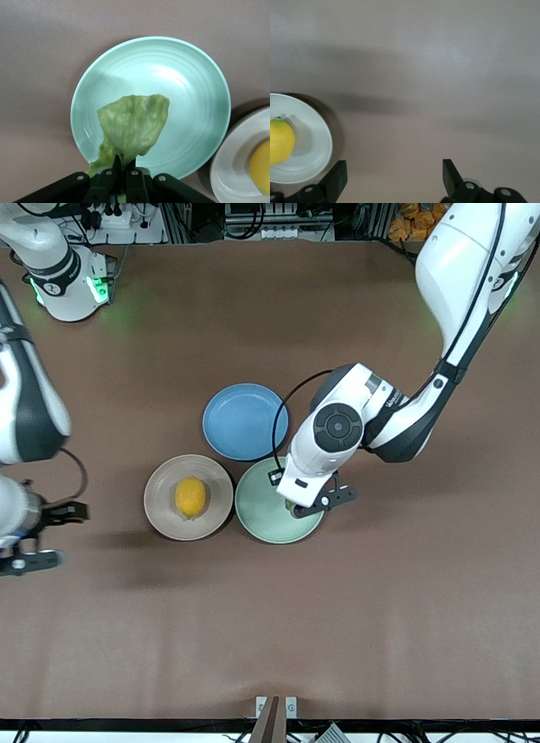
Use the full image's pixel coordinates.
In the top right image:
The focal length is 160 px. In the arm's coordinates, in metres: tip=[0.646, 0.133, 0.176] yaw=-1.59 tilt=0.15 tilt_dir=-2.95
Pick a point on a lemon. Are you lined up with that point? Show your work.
Lemon: at (279, 141)
Spot straight below the gripper: (397, 108)
Error right in the image ≈ -0.207 m
Error up in the image ≈ -0.039 m
Image right, in the arm's axes = (cos(yaw), sin(yaw)) = (cos(-1.59), sin(-1.59)) = (-0.019, -1.000)
Image up, in the arm's axes = (-sin(yaw), cos(yaw)) = (1.000, -0.019)
Move = error right × image right + error up × image up = -0.207 × (-0.019, -1.000) + (-0.039) × (1.000, -0.019) = (-0.035, 0.208) m
Goal = tip + move = (0.646, 0.133) + (-0.035, 0.208) = (0.611, 0.341) m
Length of the move = √((-0.035)² + 0.208²) = 0.211 m
Lined up (within 0.02 m)? 0.211 ≥ 0.02, so no
